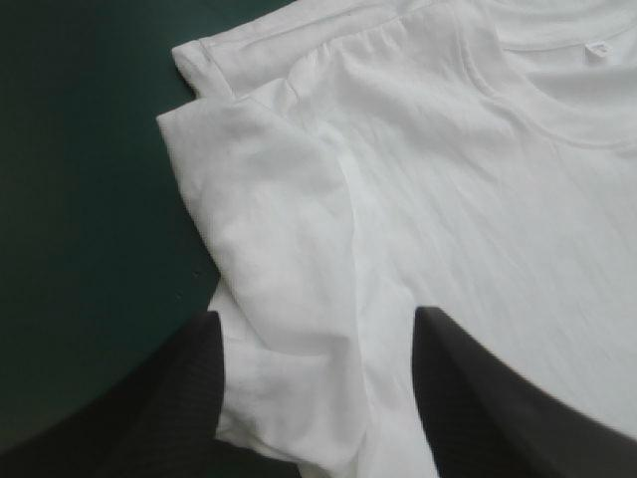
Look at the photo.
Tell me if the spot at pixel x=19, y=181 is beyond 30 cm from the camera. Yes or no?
no
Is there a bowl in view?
No, there's no bowl.
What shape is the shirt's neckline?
Round, curved
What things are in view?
A white T-shirt, a dark surface and two dark gripper fingers
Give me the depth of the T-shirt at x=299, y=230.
about 23.1 cm
